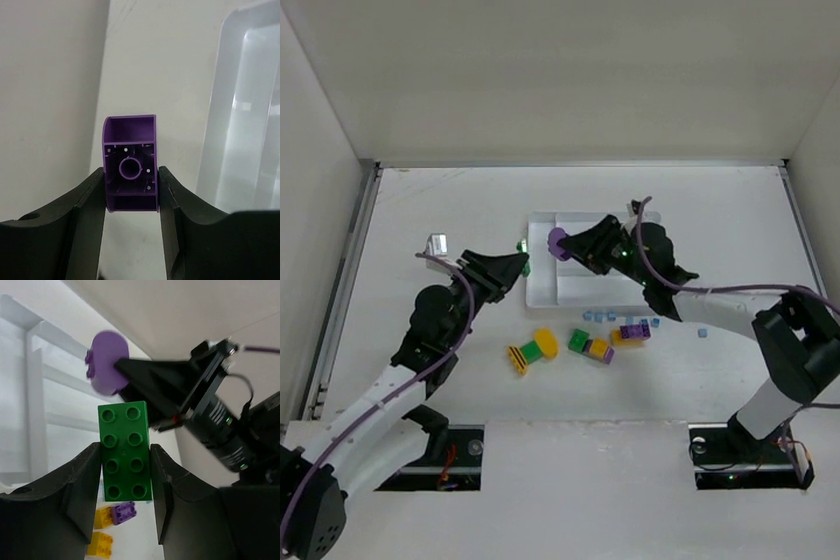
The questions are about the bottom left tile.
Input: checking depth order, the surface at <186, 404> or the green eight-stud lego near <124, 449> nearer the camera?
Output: The green eight-stud lego near <124, 449>
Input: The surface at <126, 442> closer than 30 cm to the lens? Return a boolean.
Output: True
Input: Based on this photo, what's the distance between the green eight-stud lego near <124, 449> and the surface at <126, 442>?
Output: 0.5 cm
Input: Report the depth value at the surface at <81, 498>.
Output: 9.0 cm
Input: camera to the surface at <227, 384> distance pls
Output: 84.3 cm
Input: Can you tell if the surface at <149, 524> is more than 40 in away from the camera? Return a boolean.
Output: False
